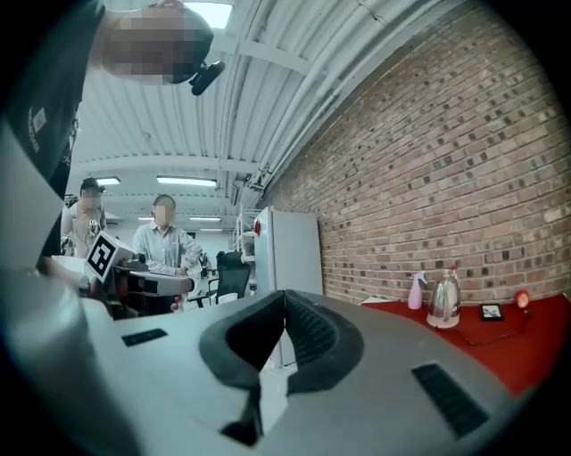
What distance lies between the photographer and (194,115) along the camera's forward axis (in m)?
1.272

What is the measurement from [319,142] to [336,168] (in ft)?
1.581

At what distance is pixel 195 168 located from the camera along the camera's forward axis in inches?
90.76

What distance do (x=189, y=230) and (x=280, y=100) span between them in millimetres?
3997

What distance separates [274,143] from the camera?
1.572 metres

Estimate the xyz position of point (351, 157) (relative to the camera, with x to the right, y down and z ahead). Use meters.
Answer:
(0.573, -0.594, 1.029)

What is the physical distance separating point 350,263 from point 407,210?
599 millimetres

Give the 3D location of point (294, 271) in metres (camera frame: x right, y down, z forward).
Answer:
(0.087, 0.401, 1.146)

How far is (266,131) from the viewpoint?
5.831 ft

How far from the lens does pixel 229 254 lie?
1552 mm

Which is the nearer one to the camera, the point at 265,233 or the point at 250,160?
the point at 265,233

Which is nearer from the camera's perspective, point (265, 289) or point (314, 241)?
point (265, 289)

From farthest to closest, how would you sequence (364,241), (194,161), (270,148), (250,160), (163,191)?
(163,191) > (250,160) > (194,161) > (270,148) > (364,241)

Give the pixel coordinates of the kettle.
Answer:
(443, 301)

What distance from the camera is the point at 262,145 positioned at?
2070mm

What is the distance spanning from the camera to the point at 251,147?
2.090 metres

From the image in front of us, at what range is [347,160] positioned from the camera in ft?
3.489

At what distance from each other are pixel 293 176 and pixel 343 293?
1.650 meters
